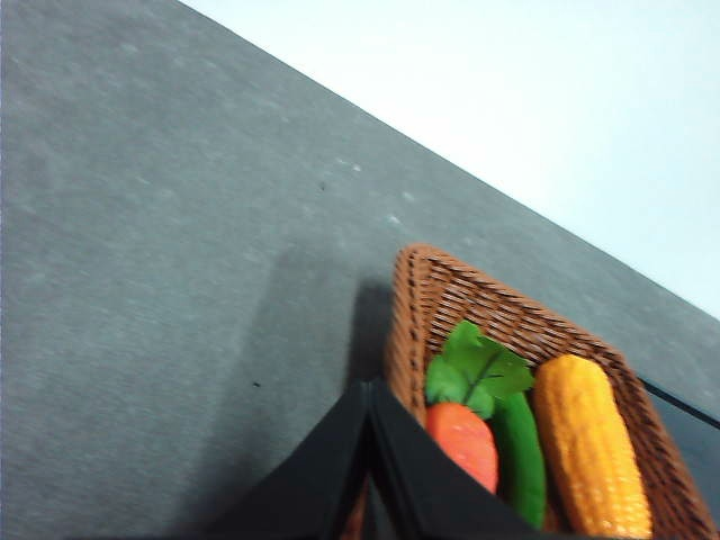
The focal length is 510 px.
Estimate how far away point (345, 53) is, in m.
0.689
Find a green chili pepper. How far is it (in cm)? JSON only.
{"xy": [521, 488], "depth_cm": 25.5}
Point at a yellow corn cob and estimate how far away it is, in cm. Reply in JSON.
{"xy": [583, 432], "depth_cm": 29.8}
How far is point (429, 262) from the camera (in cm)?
34.0
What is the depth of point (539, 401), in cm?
33.7
